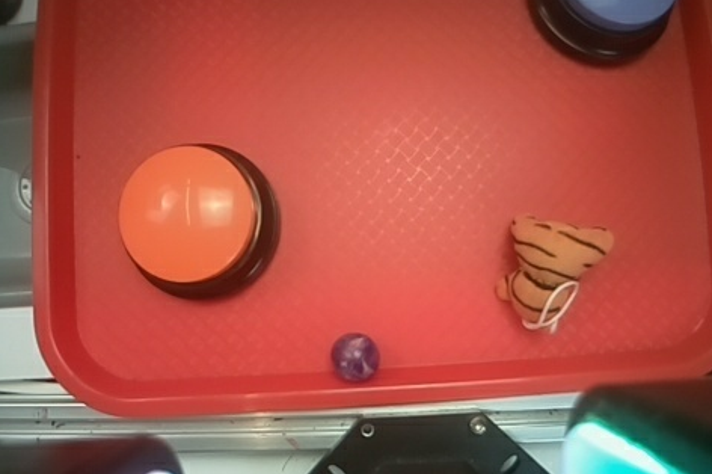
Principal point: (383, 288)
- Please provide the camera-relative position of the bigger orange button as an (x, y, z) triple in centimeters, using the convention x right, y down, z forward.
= (-9.3, -3.6, 24.4)
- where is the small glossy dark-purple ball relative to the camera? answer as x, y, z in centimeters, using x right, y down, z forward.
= (-1.5, 3.6, 26.2)
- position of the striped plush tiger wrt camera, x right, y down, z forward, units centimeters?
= (8.5, -1.1, 25.0)
